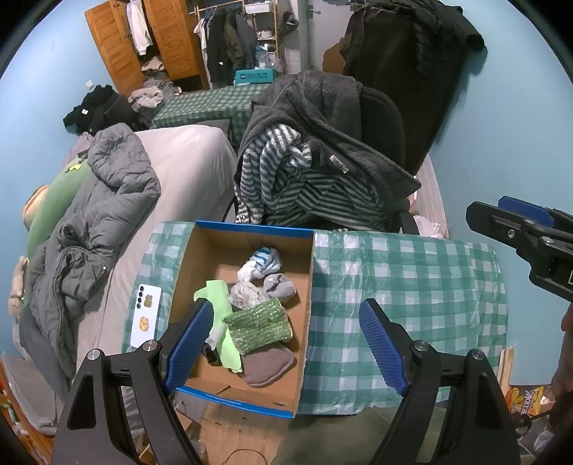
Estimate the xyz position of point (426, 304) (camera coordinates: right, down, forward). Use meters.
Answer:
(0.311, 0.140, 0.396)

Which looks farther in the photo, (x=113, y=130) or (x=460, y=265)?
(x=113, y=130)

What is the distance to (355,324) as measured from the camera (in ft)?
1.301

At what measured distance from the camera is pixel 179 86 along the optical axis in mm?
1792

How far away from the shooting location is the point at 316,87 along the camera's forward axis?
45.0 centimetres

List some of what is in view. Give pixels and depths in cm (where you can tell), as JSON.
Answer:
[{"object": "green checked cloth", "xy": [411, 285], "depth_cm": 41.8}, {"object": "chair", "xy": [380, 122], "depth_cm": 47.9}, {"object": "striped garment", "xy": [279, 179], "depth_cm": 62.5}, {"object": "lime cloth", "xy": [215, 297], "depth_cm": 36.3}, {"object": "green sequined pouch", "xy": [258, 323], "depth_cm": 34.8}, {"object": "grey jacket", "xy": [96, 214]}]

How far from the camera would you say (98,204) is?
73.5 centimetres

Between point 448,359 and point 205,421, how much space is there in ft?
4.309

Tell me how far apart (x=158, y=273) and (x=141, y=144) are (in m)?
1.049

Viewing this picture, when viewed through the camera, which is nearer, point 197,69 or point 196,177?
point 196,177

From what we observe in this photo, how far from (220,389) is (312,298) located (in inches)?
9.91

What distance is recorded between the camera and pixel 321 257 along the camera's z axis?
1.512ft

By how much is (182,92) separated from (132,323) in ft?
8.231

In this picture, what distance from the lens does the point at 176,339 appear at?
0.082 metres

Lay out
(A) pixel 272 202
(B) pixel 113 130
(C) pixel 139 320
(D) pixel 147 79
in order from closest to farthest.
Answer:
1. (C) pixel 139 320
2. (A) pixel 272 202
3. (B) pixel 113 130
4. (D) pixel 147 79

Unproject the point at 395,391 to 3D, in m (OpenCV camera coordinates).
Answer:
(0.222, 0.304, 0.324)

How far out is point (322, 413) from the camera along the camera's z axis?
1.051ft

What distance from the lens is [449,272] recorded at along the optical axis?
419mm
